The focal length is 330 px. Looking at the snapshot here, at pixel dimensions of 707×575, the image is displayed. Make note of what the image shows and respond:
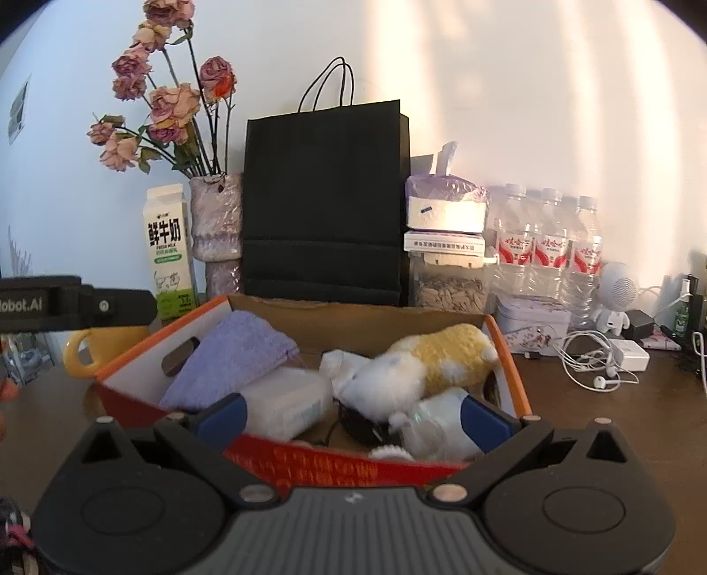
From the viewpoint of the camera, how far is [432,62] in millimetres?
412

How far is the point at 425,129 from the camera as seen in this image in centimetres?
46.2

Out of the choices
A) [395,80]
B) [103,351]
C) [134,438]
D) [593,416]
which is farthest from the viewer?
[395,80]

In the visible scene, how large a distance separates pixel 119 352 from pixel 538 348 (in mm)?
552

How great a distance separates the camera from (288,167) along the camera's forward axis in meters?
0.442

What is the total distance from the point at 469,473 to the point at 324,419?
234mm

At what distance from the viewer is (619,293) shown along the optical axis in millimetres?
396

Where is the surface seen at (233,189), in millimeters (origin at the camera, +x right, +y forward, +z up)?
(-199, 483, 213)

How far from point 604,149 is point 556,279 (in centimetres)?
25.7

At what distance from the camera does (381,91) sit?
45.4 centimetres

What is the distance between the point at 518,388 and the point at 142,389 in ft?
1.049

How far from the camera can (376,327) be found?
379mm

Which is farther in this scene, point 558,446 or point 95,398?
point 95,398

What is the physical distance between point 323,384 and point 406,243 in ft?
0.671

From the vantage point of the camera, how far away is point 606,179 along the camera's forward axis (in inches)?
15.64

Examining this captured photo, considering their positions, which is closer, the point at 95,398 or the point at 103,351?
the point at 95,398

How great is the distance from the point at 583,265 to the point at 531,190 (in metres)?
0.143

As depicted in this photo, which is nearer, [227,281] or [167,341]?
[167,341]

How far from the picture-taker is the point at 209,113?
1.285 feet

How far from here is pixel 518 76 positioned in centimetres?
38.0

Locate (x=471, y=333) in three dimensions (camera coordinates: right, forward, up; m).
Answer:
(0.100, 0.271, -0.012)

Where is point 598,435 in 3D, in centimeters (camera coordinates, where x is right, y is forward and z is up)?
(6.7, 6.8, -3.2)

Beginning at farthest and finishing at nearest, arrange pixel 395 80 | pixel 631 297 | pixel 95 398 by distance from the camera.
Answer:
pixel 395 80 → pixel 631 297 → pixel 95 398
